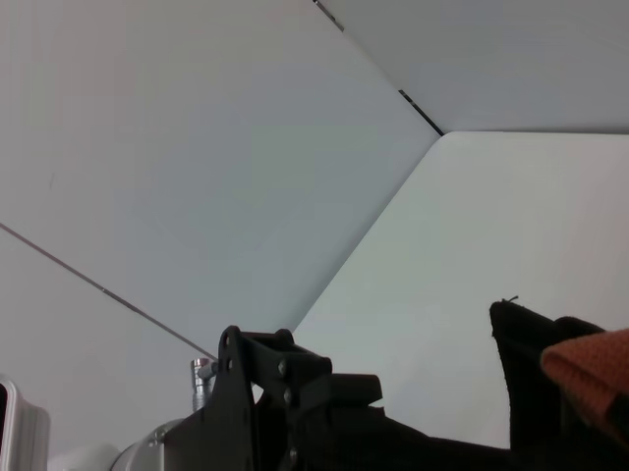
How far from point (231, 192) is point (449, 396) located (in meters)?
0.341

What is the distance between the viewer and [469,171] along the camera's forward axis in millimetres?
661

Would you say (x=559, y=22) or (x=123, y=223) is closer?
(x=559, y=22)

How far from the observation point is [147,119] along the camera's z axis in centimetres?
63.3

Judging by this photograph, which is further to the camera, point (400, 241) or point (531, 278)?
point (400, 241)

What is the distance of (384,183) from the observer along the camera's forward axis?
0.753 m

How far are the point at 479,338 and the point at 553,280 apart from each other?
0.248 ft

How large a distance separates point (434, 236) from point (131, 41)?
1.224 feet

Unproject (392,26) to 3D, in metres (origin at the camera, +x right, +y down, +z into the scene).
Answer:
(0.073, -0.215, 0.611)

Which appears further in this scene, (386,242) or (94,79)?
(386,242)

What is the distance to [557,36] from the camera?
467mm

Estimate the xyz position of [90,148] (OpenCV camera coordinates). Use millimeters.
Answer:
(-238, -92, 619)

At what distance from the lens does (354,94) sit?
714mm

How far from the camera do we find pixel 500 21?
493 mm

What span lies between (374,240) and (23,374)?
41.4 cm

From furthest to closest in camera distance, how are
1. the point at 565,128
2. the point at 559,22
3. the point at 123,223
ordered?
the point at 123,223, the point at 565,128, the point at 559,22

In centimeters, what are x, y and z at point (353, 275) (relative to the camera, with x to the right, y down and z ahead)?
(3.8, 4.5, 71.0)

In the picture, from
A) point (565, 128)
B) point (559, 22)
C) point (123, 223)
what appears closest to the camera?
point (559, 22)

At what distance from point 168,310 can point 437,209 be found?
327 mm

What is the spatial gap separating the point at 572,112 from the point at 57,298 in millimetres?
545

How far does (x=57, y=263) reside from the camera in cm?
62.8

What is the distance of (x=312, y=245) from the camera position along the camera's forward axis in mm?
735

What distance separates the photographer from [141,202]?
648mm
